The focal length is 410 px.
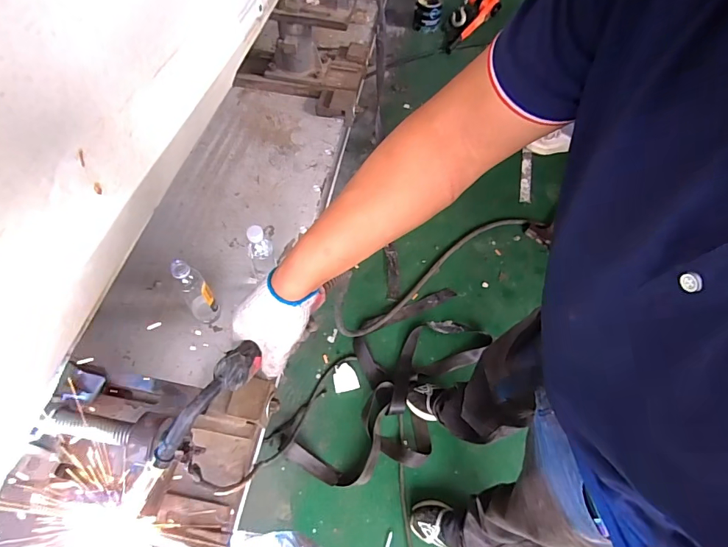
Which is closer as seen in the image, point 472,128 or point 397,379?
point 472,128

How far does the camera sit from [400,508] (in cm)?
120.5

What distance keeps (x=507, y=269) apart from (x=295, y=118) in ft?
3.17

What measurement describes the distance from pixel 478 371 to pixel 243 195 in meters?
0.76

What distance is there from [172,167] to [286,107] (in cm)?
84.1

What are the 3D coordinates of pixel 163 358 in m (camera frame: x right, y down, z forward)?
(-0.423, 0.180, 0.871)

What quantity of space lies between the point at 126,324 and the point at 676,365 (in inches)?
37.49

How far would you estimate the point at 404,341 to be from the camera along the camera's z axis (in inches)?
57.37

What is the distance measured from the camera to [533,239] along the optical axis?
1.68m

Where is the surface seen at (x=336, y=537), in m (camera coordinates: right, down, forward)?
(-0.079, 0.745, 1.161)

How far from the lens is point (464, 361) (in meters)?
1.42

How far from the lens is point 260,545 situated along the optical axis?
463mm

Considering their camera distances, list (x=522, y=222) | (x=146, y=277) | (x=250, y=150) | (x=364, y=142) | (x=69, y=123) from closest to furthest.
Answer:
(x=69, y=123) → (x=146, y=277) → (x=250, y=150) → (x=522, y=222) → (x=364, y=142)

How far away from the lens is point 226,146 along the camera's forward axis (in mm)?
1201

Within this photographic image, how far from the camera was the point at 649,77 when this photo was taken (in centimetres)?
23.2

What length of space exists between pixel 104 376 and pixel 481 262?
1350 millimetres

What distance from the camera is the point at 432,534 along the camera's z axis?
1121 mm

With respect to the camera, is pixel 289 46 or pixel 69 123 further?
pixel 289 46

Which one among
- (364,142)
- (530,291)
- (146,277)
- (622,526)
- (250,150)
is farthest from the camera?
(364,142)

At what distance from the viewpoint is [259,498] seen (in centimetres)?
120.0

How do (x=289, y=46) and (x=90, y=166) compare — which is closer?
(x=90, y=166)

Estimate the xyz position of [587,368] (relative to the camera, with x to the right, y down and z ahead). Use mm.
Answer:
(192, 82, 356)

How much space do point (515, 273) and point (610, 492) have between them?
1.25m
